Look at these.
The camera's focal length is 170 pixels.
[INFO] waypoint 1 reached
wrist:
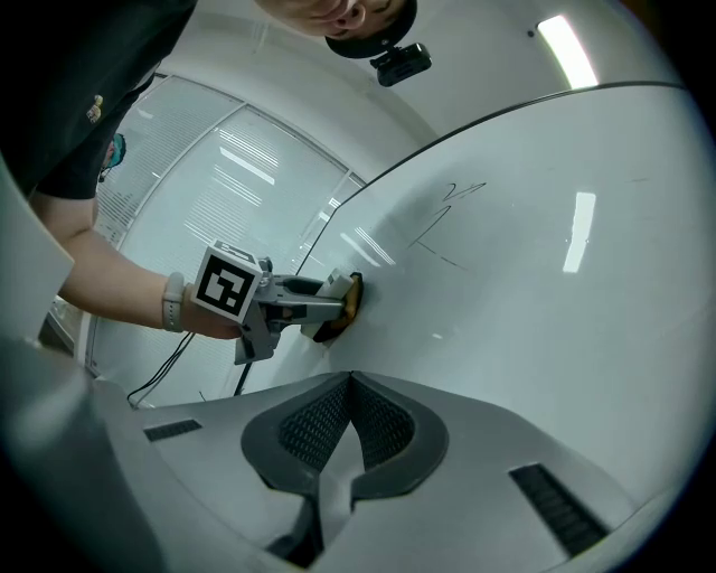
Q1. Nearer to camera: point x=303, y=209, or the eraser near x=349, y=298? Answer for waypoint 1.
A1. That would be the eraser near x=349, y=298.

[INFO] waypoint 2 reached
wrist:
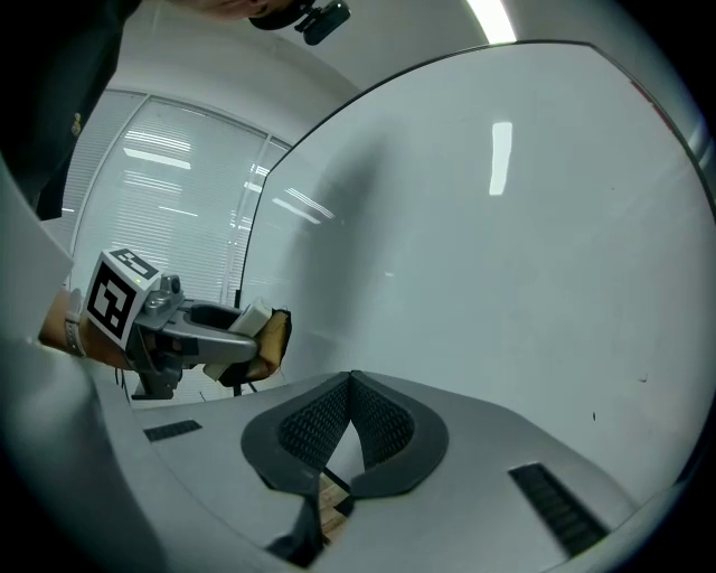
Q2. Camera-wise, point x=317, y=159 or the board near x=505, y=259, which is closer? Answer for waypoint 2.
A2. It's the board near x=505, y=259.

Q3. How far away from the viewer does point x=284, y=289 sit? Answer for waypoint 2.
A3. It's 39.9 cm away.

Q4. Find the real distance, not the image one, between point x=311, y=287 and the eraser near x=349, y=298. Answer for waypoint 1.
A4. Close to 7.5 cm.

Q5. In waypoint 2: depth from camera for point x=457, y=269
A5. About 16.0 cm.

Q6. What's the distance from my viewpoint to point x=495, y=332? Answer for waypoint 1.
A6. 9.6 cm.

